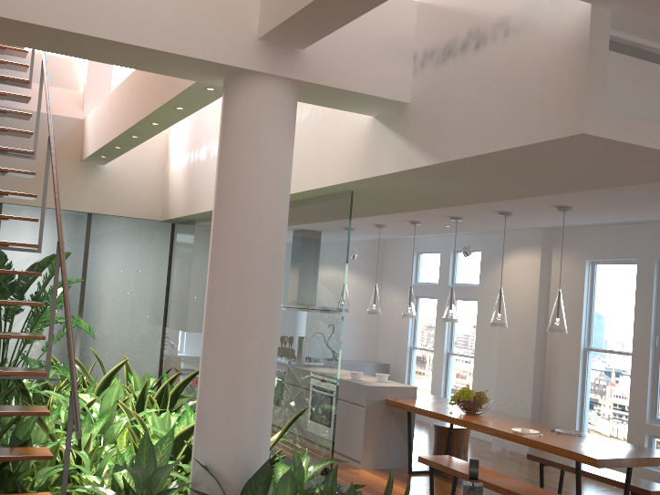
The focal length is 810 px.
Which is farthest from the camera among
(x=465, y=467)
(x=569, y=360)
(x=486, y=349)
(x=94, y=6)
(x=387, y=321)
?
(x=387, y=321)

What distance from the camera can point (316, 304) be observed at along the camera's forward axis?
4.72 metres

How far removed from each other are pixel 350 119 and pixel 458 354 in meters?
7.51

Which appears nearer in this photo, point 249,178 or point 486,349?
point 249,178

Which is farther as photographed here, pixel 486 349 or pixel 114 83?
pixel 486 349

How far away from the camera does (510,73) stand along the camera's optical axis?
3.07m

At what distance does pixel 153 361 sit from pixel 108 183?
1.69 meters

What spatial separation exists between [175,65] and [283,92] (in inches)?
18.2

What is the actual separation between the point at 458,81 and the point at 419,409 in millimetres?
4796

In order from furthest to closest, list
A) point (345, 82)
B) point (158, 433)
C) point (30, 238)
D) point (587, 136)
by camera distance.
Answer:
point (30, 238) > point (158, 433) > point (345, 82) > point (587, 136)

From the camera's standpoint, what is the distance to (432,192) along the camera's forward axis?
14.2ft

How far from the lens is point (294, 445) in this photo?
4.79 m

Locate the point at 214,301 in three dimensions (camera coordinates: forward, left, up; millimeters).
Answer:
(3392, 483, -226)

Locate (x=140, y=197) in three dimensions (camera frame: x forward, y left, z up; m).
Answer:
(7.45, 1.74, 0.46)

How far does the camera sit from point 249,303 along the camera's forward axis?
11.0 feet

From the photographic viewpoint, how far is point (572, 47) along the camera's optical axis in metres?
2.77

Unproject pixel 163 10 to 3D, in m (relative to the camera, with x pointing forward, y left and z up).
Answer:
(3.20, 0.65, 0.93)

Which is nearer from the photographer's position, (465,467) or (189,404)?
(189,404)

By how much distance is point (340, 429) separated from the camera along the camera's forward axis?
334 inches

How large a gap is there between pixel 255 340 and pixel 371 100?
122cm

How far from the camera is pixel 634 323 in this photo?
8429 mm

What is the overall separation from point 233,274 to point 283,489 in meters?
1.01

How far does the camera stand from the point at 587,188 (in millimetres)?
3792
